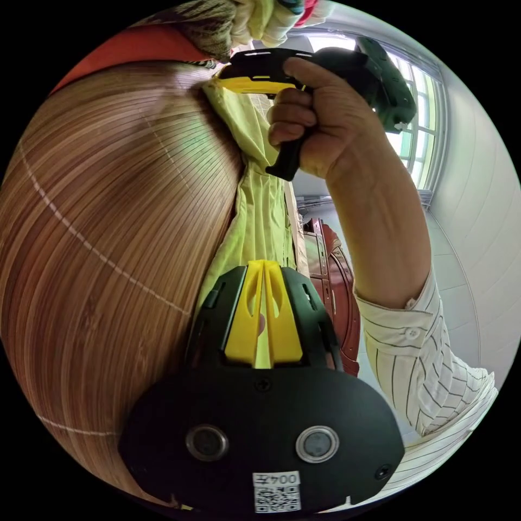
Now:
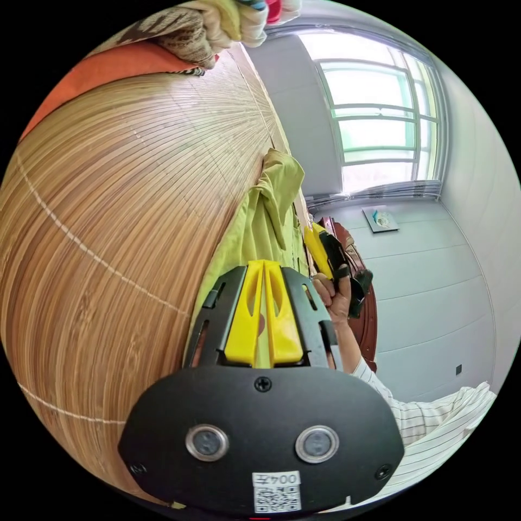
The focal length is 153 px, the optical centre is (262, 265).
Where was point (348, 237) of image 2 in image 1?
[336, 239]
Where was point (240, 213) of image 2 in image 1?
[242, 212]
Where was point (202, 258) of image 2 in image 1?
[206, 257]
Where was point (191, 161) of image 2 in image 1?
[199, 157]
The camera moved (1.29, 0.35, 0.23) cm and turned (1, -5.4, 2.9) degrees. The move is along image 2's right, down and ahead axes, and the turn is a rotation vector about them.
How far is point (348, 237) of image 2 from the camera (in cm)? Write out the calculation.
In image 1: (336, 239)
Lens distortion: too large to triangulate
Depth by eye ~ 181.8 cm
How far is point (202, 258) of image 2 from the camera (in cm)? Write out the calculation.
In image 1: (206, 257)
Lens distortion: small
With the camera's turn undone = (206, 257) rotated by (-1, 5.4, -2.9) degrees = (222, 262)
Disparity in x = 222 - 202 = 20 px
Pixels from centre = 222 - 262 = -40 px
Depth = (focal length * move right - pixels from centre * move ahead) / disparity = (153 * 1.29 - (-40) * 0.23) / 20 = (197.37 - (-9.2)) / 20 = 206.57 / 20 = 10.3 cm
